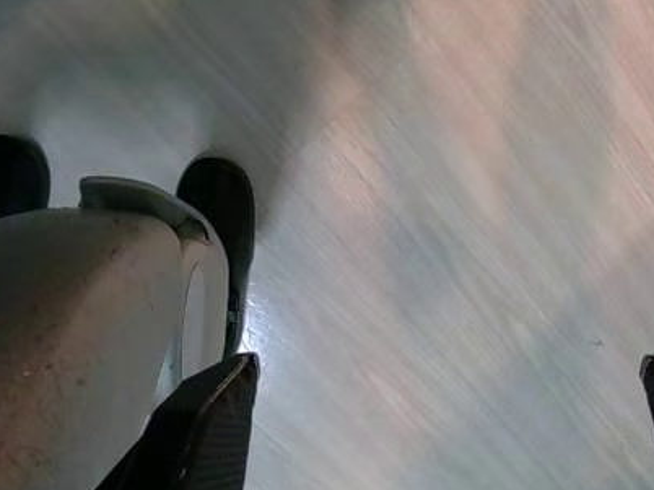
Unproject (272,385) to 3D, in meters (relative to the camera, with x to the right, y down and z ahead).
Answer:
(-0.052, 0.135, 0.637)

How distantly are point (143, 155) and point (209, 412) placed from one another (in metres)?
0.531

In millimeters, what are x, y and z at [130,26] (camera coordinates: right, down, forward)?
(-159, -178, 573)

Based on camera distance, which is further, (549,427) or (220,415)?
(549,427)

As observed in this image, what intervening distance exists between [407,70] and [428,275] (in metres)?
0.190

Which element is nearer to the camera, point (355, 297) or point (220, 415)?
point (220, 415)

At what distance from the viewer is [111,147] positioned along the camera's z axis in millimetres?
589

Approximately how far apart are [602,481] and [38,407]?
71.8cm

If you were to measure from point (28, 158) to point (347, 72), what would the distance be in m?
0.275

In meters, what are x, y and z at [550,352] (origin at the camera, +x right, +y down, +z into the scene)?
(0.232, 0.111, 0.658)

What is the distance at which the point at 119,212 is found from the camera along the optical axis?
0.238m

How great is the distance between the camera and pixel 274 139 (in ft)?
1.951

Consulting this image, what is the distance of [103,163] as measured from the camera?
1.939 feet

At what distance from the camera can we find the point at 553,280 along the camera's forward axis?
2.110 feet

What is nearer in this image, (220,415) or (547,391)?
(220,415)

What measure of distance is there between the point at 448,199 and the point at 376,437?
0.250 m

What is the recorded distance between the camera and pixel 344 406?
647 millimetres

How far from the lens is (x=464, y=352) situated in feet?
2.128

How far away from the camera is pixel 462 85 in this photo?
600mm

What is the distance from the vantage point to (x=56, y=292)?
5.94 inches

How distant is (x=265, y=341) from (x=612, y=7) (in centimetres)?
44.8
